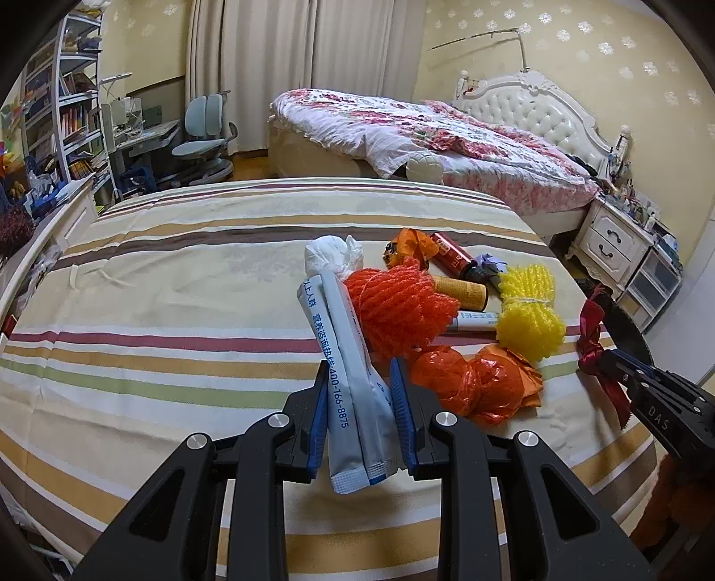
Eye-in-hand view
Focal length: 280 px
Which is closest to the camera between point (523, 118) and point (305, 159)?
A) point (305, 159) B) point (523, 118)
Answer:
A)
Estimate how far from the lens point (233, 204) is.
A) 32.8 cm B) 64.4 cm
Answer:
A)
Of point (133, 307) and point (216, 224), which one is farther from the camera?
A) point (133, 307) B) point (216, 224)
Answer:
B)
Need to know the nearer one: point (430, 292) or point (257, 255).
A) point (257, 255) B) point (430, 292)
Answer:
B)
Next, the distance between point (216, 224) and point (305, 159).
A) 124.3 cm B) 61.3 cm
Answer:
A)
how far is it point (430, 292) to point (233, 204)
A) 30.5 cm B) 58.0 cm
Answer:
A)
Point (523, 118) is how far from point (133, 307)?
A) 281.6 cm B) 440.7 cm
Answer:
A)
